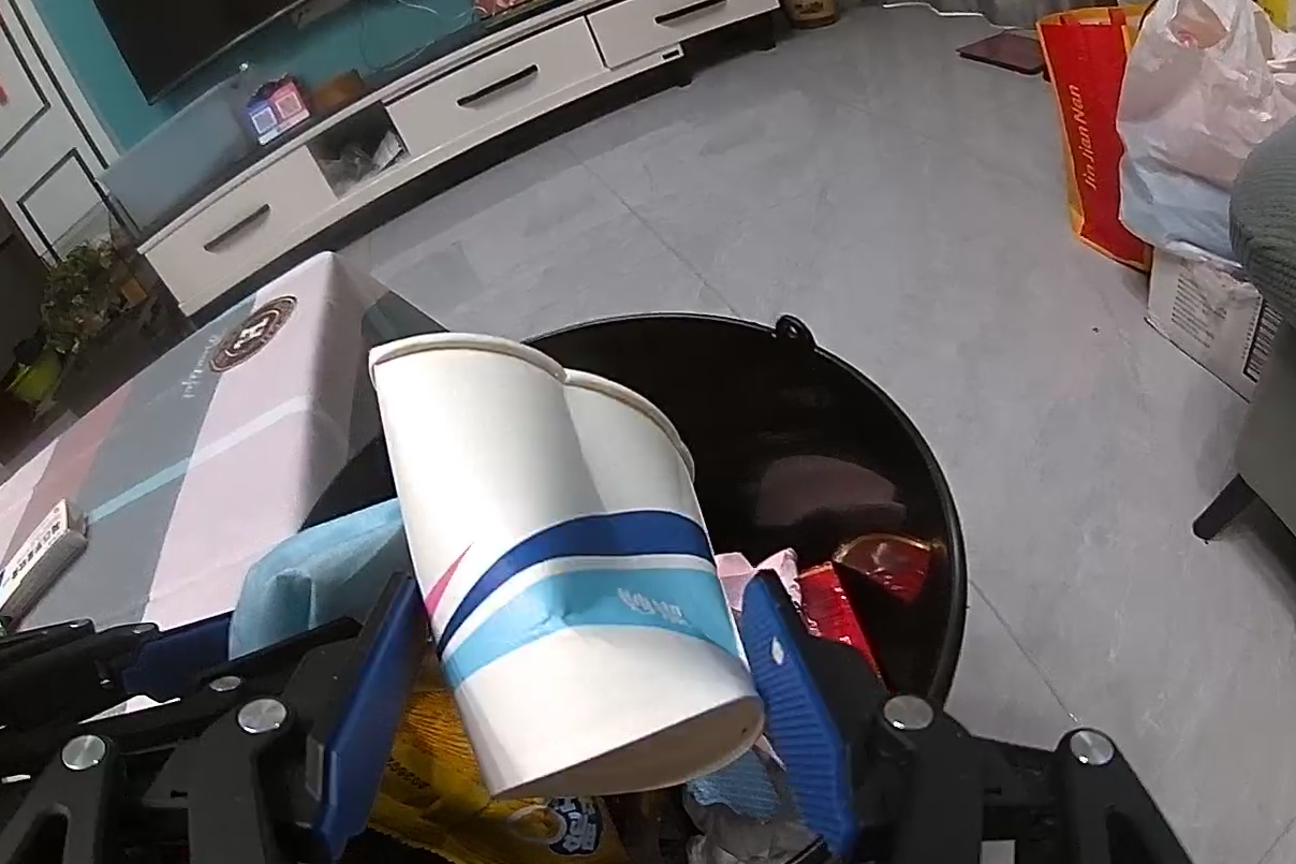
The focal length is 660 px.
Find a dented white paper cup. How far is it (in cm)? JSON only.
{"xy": [556, 559], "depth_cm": 10.0}
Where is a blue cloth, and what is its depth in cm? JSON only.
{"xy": [321, 568], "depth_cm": 14.8}
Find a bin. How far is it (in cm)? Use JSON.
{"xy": [933, 472], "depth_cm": 15.9}
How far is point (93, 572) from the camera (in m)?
0.305
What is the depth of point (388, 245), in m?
1.675
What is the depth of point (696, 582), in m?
0.110
